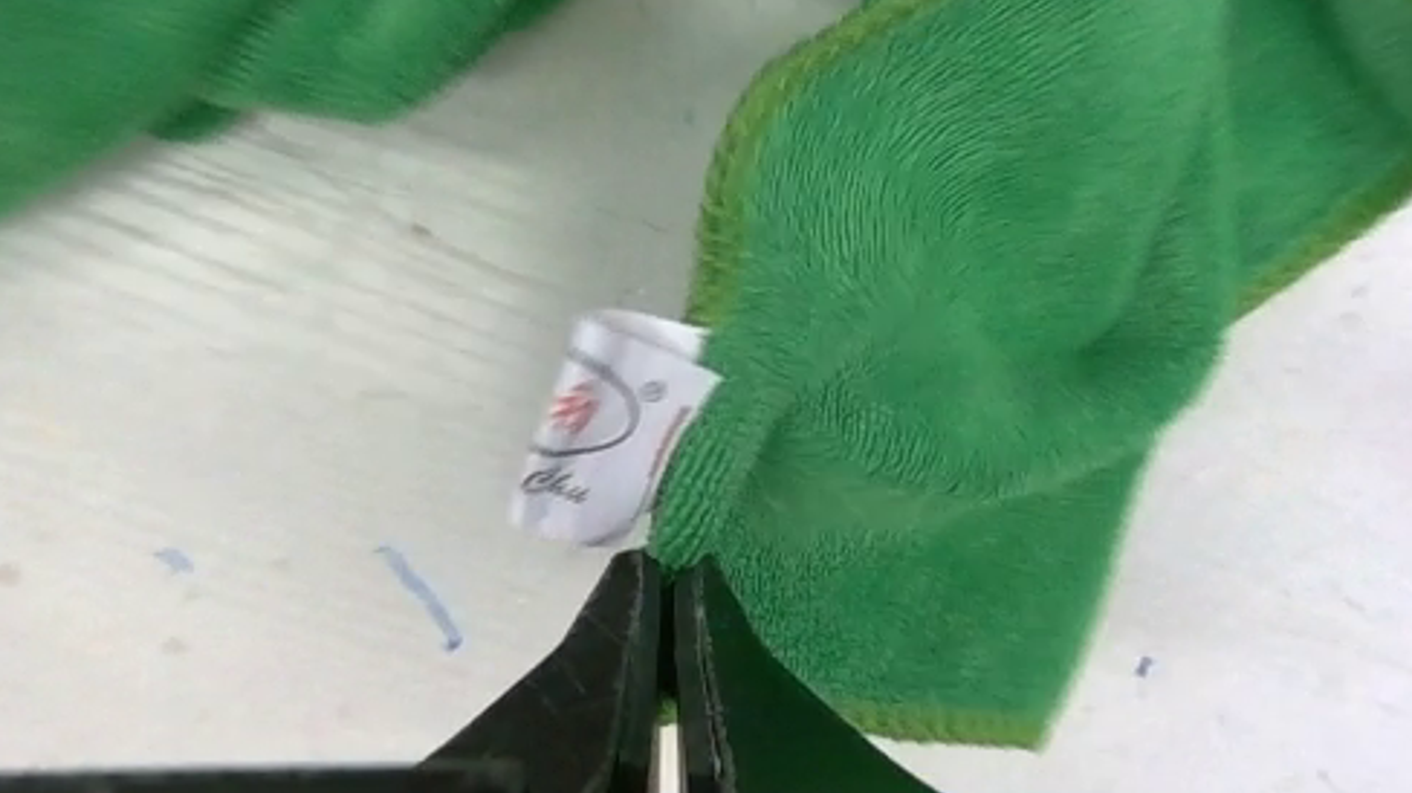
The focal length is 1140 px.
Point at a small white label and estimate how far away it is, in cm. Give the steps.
Location: (635, 383)
Opposite edges: (575, 543), (660, 318)
Size in pixels = √((660 − 575)² + (543 − 318)²) = 241 px
Real size ≈ 2.9 cm
Depth = focal length × real size ÷ size in pixels = 1140 × 2.9 ÷ 241 = 13.7 cm
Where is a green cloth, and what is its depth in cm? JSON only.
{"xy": [1141, 65], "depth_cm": 12.8}
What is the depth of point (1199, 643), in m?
0.209
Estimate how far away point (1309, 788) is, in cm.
22.1
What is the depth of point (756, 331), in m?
0.129
